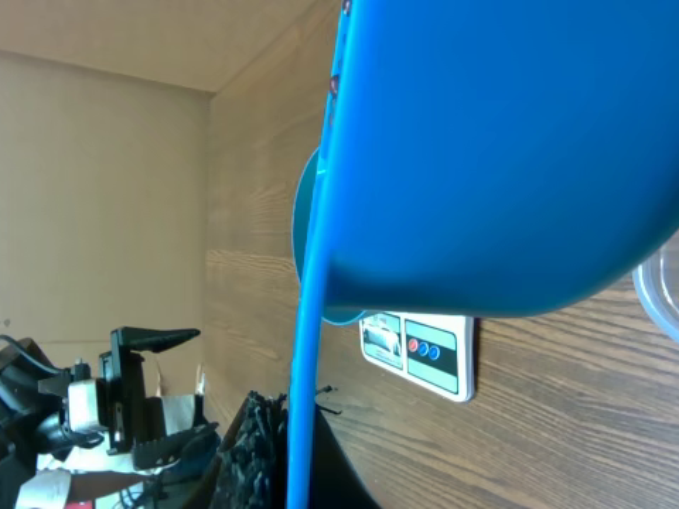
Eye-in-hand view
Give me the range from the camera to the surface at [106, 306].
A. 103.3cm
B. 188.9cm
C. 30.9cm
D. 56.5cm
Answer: A
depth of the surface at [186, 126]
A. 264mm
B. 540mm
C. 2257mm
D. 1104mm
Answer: D
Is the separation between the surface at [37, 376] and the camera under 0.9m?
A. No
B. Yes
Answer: B
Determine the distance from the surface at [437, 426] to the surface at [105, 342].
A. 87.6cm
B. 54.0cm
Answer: A
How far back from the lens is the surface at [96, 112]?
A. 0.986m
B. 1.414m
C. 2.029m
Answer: A
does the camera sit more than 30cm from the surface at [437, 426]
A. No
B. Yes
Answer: B
